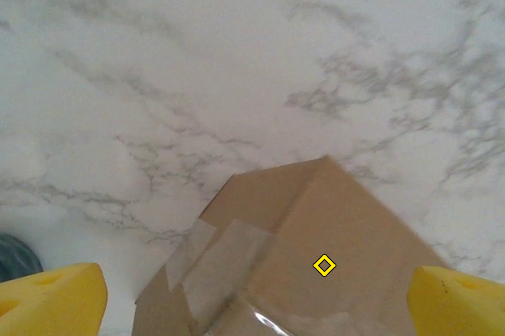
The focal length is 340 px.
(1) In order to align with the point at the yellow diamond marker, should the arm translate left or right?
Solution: Right.
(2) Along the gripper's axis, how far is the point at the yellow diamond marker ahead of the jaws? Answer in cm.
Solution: 3.7 cm.
